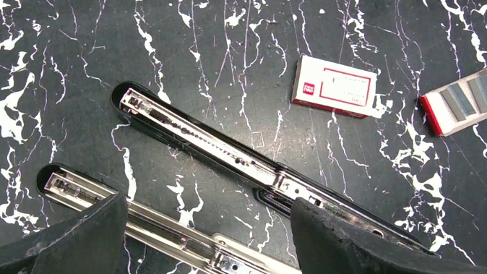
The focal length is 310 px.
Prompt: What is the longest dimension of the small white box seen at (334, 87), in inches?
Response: roughly 2.8 in

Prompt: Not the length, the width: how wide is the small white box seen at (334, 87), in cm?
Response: roughly 4.1 cm

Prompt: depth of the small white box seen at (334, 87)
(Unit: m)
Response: roughly 0.265 m

